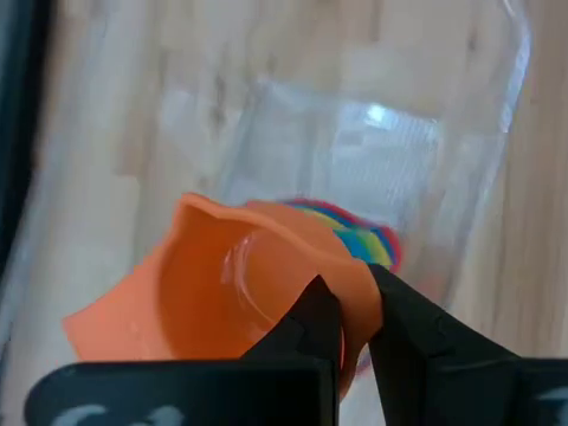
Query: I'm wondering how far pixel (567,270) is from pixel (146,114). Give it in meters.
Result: ~0.277 m
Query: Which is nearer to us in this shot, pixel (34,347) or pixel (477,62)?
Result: pixel (477,62)
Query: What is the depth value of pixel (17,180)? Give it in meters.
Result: ~0.302 m
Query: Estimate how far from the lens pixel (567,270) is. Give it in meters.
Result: ~0.183 m
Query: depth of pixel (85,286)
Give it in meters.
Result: ~0.283 m
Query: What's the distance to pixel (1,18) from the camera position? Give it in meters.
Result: ~0.305 m
